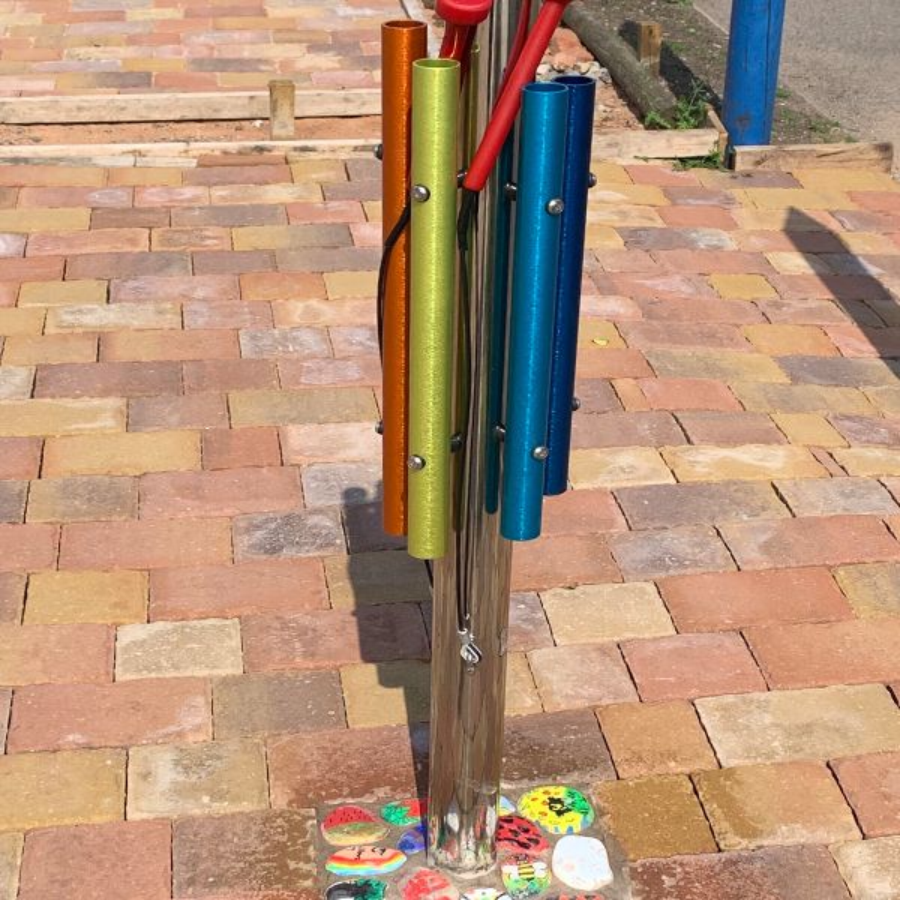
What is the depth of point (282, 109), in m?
8.45
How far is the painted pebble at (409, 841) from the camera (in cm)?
366.6
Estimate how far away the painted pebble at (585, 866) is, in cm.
363.7
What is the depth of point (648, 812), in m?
3.83
